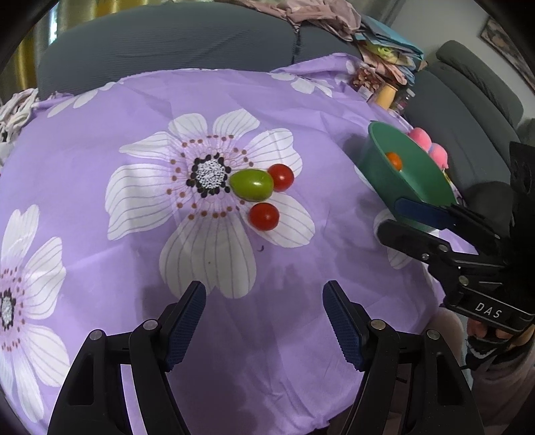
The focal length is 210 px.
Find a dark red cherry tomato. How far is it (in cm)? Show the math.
Position in the image: (264, 216)
Endpoints: (248, 216), (279, 216)
Apparent span = 279 - 248 = 31 px
Actual span ≈ 2.9 cm
Distance = focal length × actual span / apparent span = 210 × 2.9 / 31 = 19.6 cm
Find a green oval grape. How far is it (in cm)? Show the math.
Position in the image: (251, 184)
Endpoints: (230, 185), (273, 185)
Apparent span = 273 - 230 = 43 px
Actual span ≈ 4.4 cm
Distance = focal length × actual span / apparent span = 210 × 4.4 / 43 = 21.5 cm
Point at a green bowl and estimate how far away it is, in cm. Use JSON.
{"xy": [420, 180], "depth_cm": 31.9}
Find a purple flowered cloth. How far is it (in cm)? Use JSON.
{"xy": [110, 231], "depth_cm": 13.9}
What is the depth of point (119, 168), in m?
0.161
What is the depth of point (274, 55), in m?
0.443
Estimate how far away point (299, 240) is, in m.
0.213
